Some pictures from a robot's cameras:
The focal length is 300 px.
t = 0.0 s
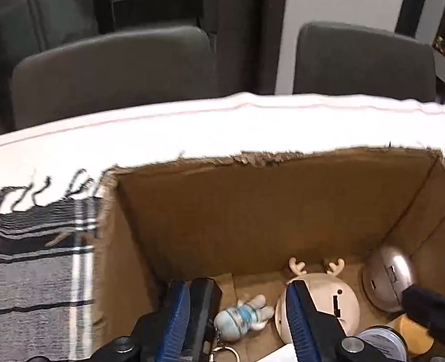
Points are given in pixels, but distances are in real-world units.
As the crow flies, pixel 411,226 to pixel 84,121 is 19.1 inches.
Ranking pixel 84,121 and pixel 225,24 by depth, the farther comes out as pixel 225,24.
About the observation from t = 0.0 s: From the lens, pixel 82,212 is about 13.0 inches away.
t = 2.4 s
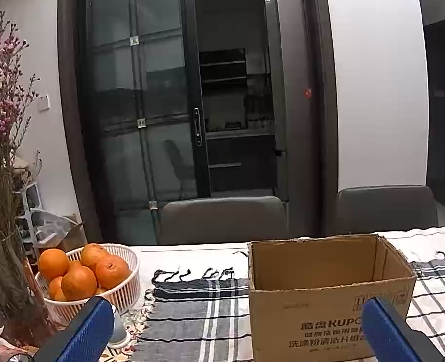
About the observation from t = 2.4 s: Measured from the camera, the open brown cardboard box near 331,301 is 13.5 inches away.
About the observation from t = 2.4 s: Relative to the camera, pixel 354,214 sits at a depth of 33.5 inches.
